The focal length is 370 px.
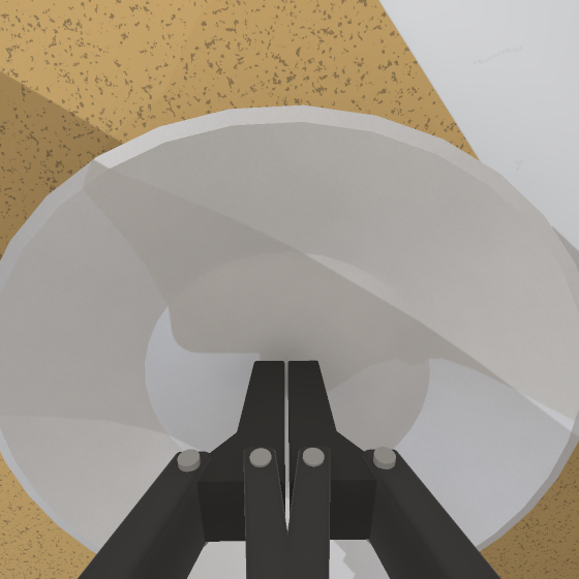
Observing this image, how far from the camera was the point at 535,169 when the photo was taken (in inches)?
4.03

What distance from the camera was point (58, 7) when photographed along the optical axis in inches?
3.43

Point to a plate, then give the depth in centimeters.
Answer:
(287, 276), 10.9 centimeters

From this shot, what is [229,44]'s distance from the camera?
0.090 m

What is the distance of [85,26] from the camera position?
3.49 inches

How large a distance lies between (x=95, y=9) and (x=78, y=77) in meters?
0.016

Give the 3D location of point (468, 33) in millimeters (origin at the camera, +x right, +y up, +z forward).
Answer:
(43, 62, 90)

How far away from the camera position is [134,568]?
6.0 cm

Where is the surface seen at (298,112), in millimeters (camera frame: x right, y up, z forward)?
(2, 35, 74)

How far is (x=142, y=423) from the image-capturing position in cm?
12.8

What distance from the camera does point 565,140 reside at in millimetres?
99

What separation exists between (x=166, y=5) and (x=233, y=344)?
0.296 ft

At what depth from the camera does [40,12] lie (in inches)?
3.45

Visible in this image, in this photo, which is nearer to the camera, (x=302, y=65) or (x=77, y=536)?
(x=302, y=65)

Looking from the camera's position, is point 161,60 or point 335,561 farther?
point 335,561

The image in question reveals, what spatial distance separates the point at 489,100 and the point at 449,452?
11.0 cm

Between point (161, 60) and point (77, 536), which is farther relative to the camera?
point (77, 536)

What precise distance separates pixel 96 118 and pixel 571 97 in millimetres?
122
